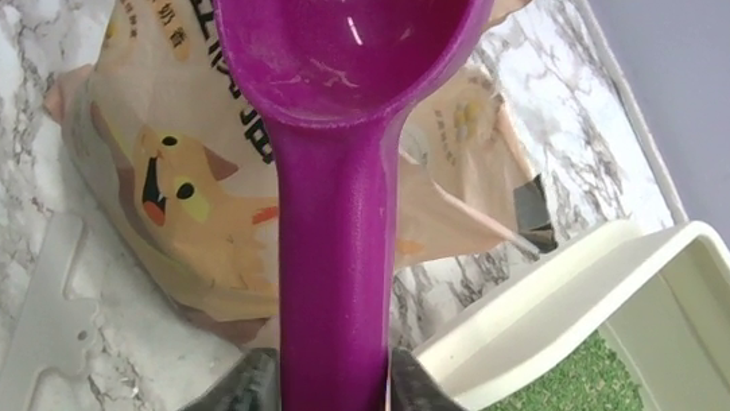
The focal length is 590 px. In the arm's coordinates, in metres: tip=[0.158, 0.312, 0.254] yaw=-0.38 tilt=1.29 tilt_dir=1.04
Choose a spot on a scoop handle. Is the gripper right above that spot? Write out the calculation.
Scoop handle: at (337, 162)
Going straight down, the gripper lands at: (334, 360)
Gap right in the picture: about -0.020 m
Gap up in the picture: about 0.029 m
Picture right, in the arm's axes = (cos(yaw), sin(yaw)) = (cos(-0.38), sin(-0.38)) = (0.929, -0.371)
Picture up, in the arm's axes = (-sin(yaw), cos(yaw)) = (0.371, 0.929)
Move = gap right * picture right + gap up * picture up = -0.020 * (0.929, -0.371) + 0.029 * (0.371, 0.929) = (-0.008, 0.034) m
New position = tip + move = (0.158, 0.312) + (-0.008, 0.034) = (0.150, 0.346) m
Distance to move = sqrt((-0.008)^2 + 0.034^2) = 0.035 m
Lined up (within 0.02 m)? 0.035 >= 0.02, so no
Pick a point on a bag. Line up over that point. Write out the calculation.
Bag: at (163, 127)
Going straight down, the gripper lands at: (334, 360)
Gap right in the picture: about -0.040 m
Gap up in the picture: about 0.126 m
Picture right, in the arm's axes = (cos(yaw), sin(yaw)) = (cos(-0.38), sin(-0.38)) = (0.929, -0.371)
Picture up, in the arm's axes = (-sin(yaw), cos(yaw)) = (0.371, 0.929)
Move = gap right * picture right + gap up * picture up = -0.040 * (0.929, -0.371) + 0.126 * (0.371, 0.929) = (0.010, 0.132) m
New position = tip + move = (0.158, 0.312) + (0.010, 0.132) = (0.168, 0.444) m
Distance to move = sqrt(0.010^2 + 0.132^2) = 0.132 m
Lined up before the move (within 0.02 m)? 0.132 >= 0.02, so no
